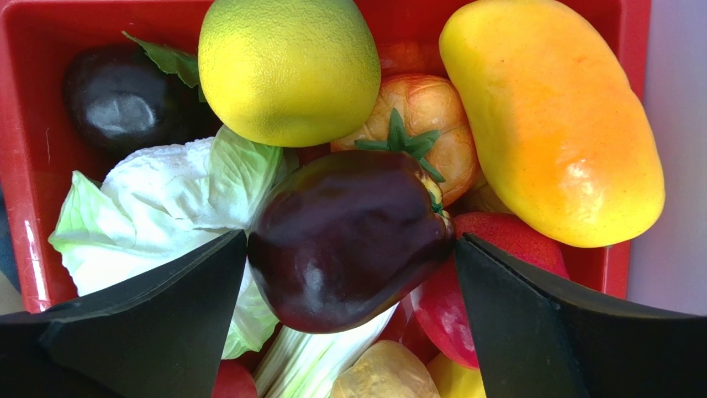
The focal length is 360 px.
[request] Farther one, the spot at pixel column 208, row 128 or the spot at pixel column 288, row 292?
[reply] The spot at pixel column 208, row 128
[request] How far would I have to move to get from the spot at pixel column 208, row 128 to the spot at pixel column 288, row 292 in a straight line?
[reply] 4 inches
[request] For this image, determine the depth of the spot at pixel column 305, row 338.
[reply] 8 inches
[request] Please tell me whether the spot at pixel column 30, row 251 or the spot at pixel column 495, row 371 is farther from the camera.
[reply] The spot at pixel column 30, row 251
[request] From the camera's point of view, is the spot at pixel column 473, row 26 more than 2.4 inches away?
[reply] Yes
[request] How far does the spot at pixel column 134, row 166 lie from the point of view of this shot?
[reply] 6 inches
